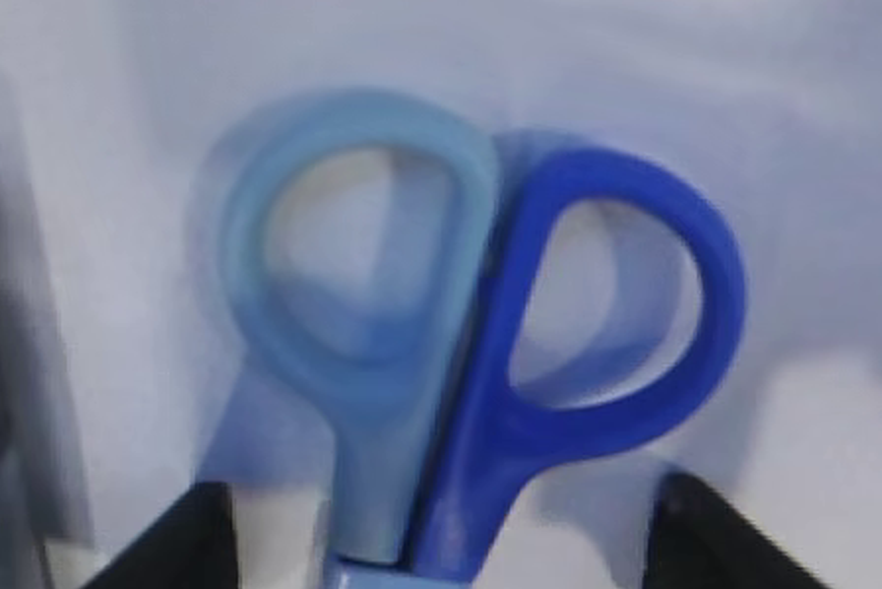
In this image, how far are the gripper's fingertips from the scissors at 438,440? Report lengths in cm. About 1.7 cm.
